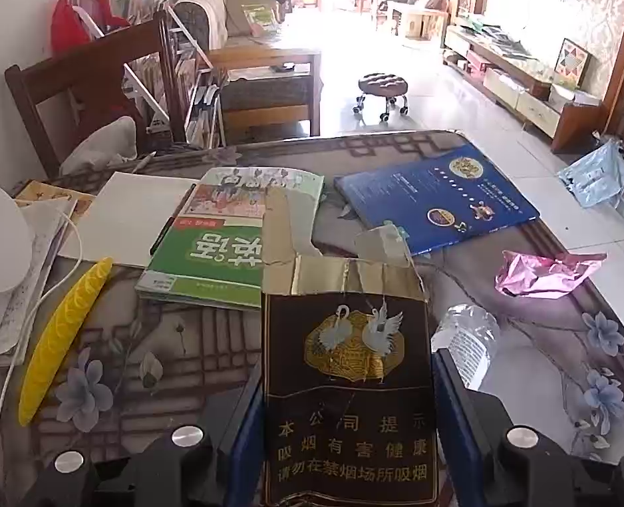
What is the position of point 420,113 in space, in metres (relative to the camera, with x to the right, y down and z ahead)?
(0.727, -0.963, 2.615)

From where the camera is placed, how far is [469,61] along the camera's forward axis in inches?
120.16

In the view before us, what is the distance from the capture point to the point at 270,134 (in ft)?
7.165

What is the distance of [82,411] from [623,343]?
58.8 centimetres

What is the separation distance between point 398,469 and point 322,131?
7.891 ft

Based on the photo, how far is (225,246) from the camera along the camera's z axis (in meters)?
0.479

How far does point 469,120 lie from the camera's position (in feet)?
8.448

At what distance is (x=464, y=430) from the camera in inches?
3.07

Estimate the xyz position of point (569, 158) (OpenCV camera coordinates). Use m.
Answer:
(1.654, -0.630, 2.224)

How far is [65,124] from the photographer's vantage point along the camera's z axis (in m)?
0.853

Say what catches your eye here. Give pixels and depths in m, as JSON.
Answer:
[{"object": "cigarette pack", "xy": [348, 390], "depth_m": 0.094}]

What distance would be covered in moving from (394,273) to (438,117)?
277.2cm

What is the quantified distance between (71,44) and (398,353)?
3.491 ft

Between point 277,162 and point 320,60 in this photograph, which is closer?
point 277,162

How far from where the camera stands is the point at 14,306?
0.398 metres

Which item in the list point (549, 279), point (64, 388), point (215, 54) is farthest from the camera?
point (215, 54)

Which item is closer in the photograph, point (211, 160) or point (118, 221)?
point (118, 221)

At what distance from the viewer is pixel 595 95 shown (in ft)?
7.021
